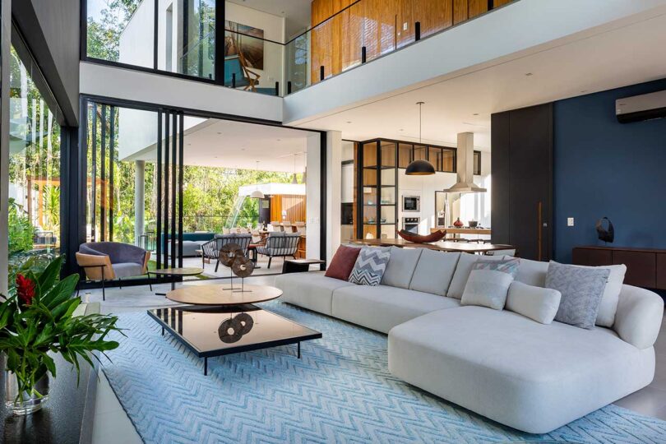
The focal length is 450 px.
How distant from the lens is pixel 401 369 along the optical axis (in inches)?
114

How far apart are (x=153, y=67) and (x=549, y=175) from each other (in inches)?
251

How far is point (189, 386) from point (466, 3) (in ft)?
16.5

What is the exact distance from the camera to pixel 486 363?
2.40 metres

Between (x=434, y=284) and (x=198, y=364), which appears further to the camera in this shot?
(x=434, y=284)

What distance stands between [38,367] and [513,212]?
6994 millimetres

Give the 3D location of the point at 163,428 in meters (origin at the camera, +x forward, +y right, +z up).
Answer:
(2.39, -0.91, -1.11)

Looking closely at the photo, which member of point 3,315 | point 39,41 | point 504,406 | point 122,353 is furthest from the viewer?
point 122,353

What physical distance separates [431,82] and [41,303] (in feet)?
17.3

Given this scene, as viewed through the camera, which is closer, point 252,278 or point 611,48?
point 611,48

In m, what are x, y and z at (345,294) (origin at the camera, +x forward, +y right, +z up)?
(4.47, 0.13, -0.73)

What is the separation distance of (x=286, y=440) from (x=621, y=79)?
226 inches

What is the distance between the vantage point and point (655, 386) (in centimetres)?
295

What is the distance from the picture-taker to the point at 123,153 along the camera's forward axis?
22.1ft

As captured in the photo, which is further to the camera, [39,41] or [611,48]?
[611,48]

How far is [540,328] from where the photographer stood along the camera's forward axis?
2.88 meters

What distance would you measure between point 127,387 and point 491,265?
290 cm

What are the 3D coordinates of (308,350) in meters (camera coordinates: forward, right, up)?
(3.68, -0.20, -1.06)

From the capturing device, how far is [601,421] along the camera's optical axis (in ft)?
8.04

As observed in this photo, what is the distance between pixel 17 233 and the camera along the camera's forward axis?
9.80 feet

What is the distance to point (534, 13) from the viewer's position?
4441mm

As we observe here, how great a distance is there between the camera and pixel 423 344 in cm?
277

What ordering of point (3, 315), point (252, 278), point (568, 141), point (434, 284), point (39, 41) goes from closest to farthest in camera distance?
point (3, 315) → point (39, 41) → point (434, 284) → point (568, 141) → point (252, 278)
